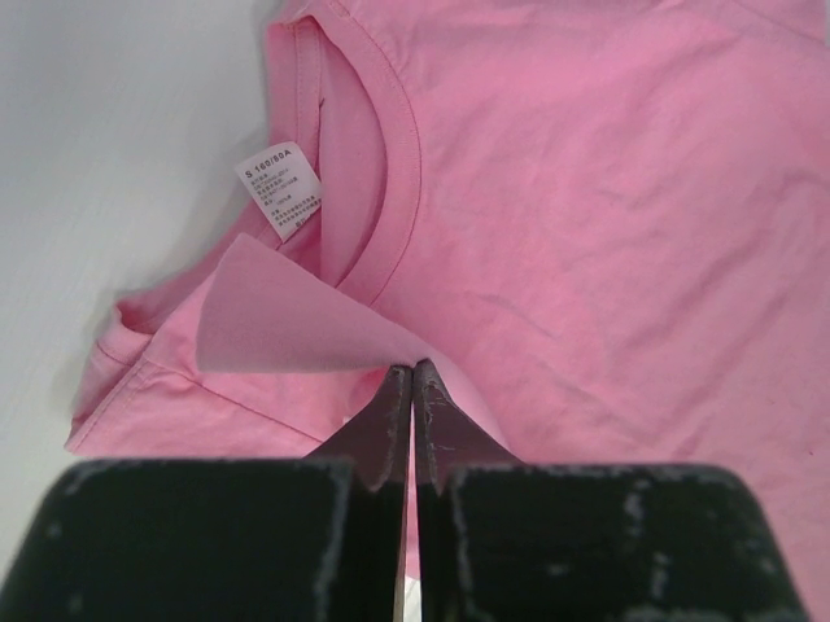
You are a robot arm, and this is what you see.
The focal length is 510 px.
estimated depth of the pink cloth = 0.269 m
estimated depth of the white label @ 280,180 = 0.231 m
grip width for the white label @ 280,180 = 0.030 m
